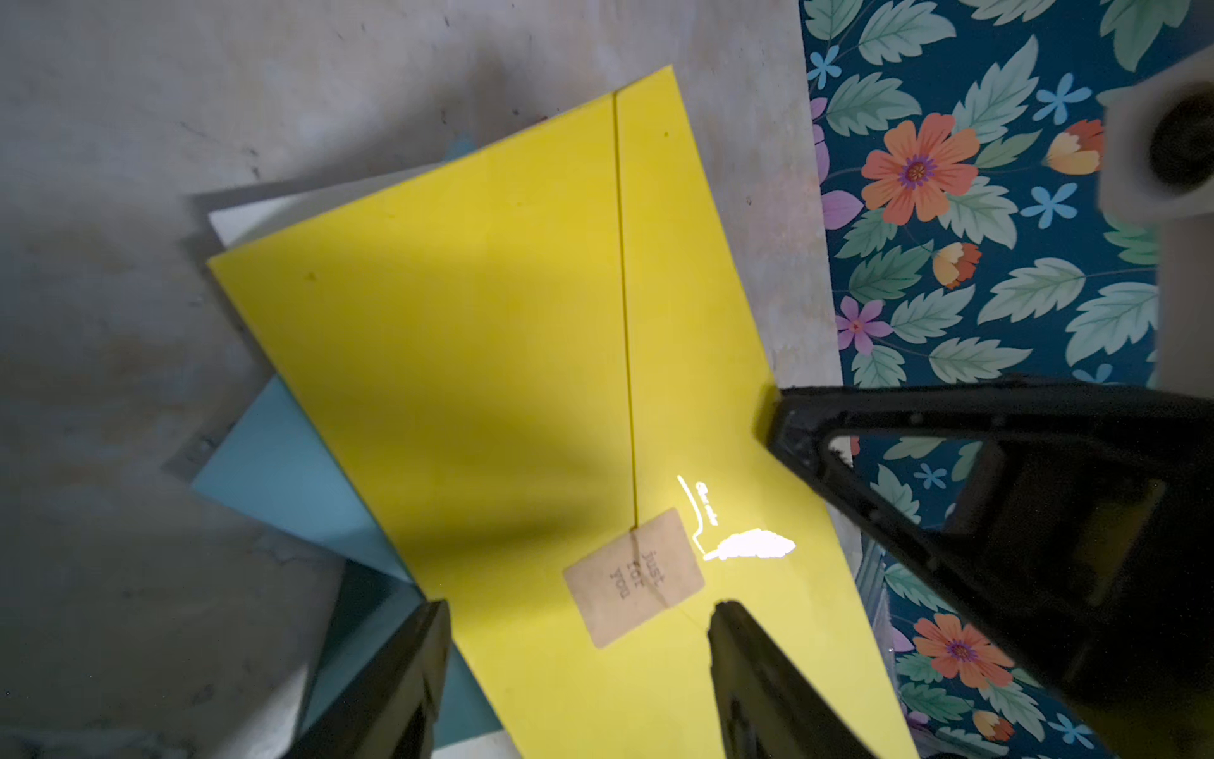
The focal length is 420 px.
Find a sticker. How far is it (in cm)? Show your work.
Location: (638, 575)
Edge pixels: (579, 610), (690, 547)
Size in pixels = √((690 − 579)² + (610 − 547)²) = 128 px
True size ≈ 3.5 cm
Depth = focal length × true size / size in pixels = 420 × 3.5 / 128 = 11.5 cm
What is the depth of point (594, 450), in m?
0.110
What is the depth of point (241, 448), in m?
0.086
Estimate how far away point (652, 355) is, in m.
0.112
